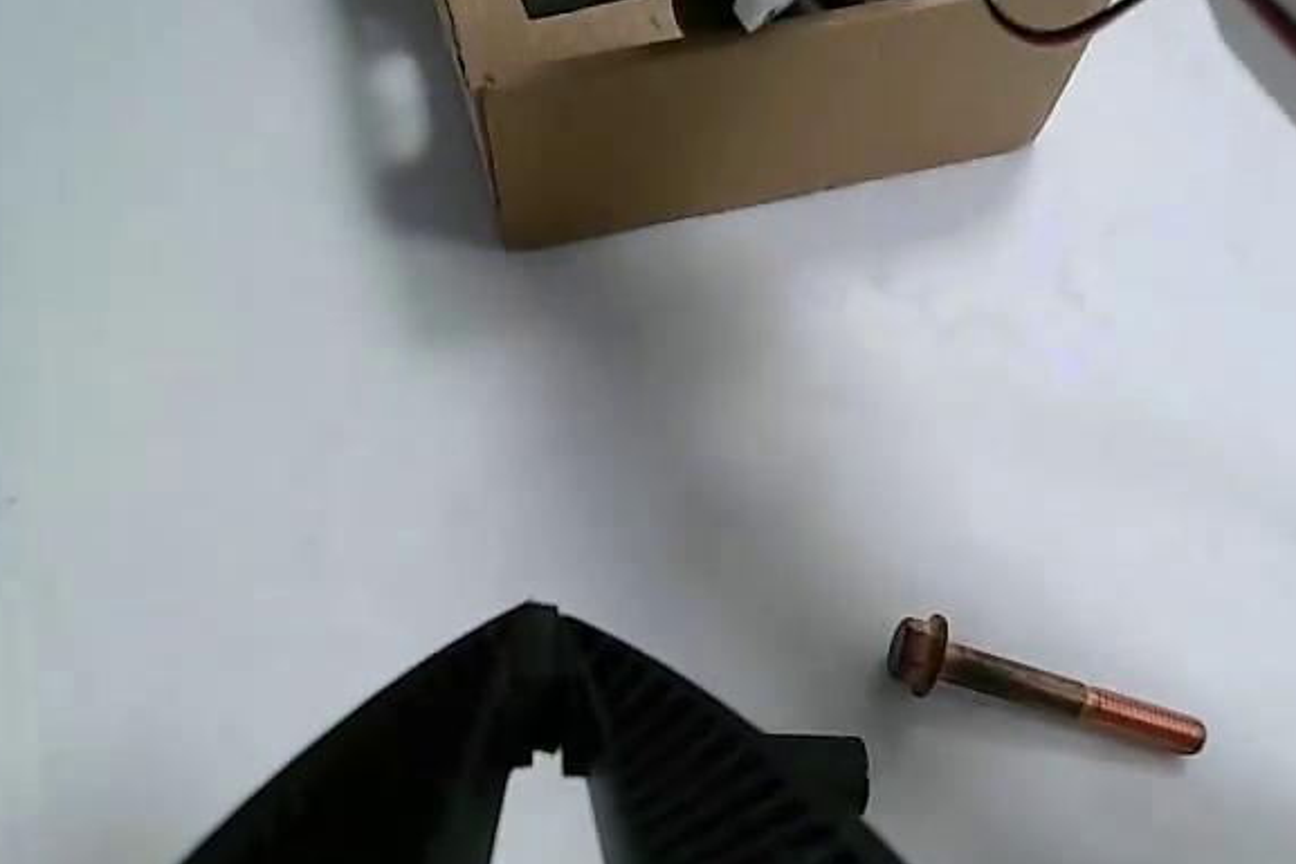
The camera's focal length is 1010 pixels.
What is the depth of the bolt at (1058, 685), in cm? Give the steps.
Physical span ≈ 7.3 cm
Edge pixels: (889, 646), (1195, 718)
Span in the image = √((1195 − 889)² + (718 − 646)²) = 314 px
Distance from the camera = focal length × physical span / span in the image = 1010 × 7.3 / 314 = 23.5 cm
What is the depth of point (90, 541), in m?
0.278
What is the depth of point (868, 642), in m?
0.259
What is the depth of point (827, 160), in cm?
32.4
